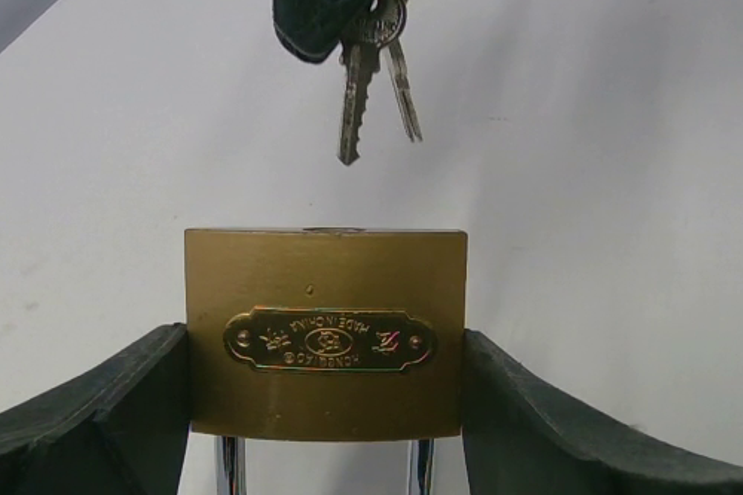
1. Trimming the picture strip by strip from its bottom, does the brass padlock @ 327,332 survive longer than the key @ 376,27?
(A) no (B) yes
A
2. Taking image rows numbered from the top, is the row of the key @ 376,27 minus the row of the brass padlock negative or positive?
(A) negative (B) positive
A
